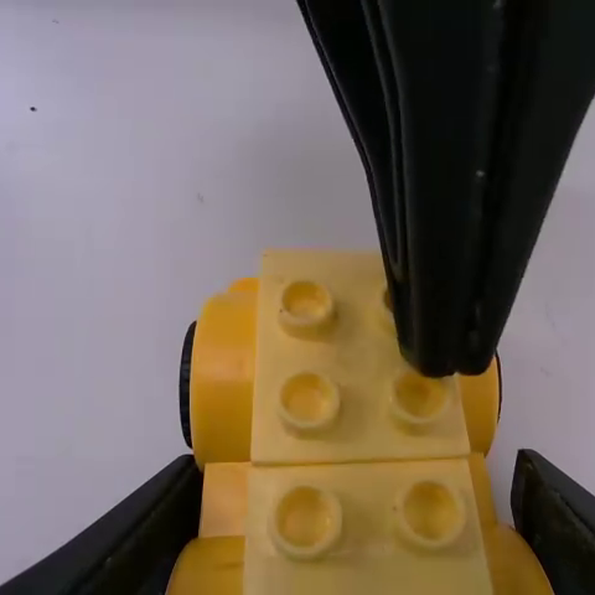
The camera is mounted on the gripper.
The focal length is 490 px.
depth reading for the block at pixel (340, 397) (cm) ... 6.9
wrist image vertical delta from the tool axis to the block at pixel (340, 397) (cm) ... up 3.1
